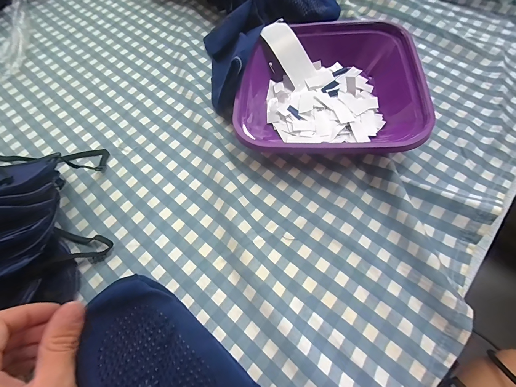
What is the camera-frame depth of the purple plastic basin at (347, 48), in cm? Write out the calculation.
Edge pixels: (234, 100), (432, 100)
Actual size across the line of sight ≈ 21.4 cm
Size in pixels = 432 − 234 = 198 px
Focal length ≈ 250 px
Depth = focal length × actual size / size in pixels = 250 × 21.4 / 198 = 27.0 cm
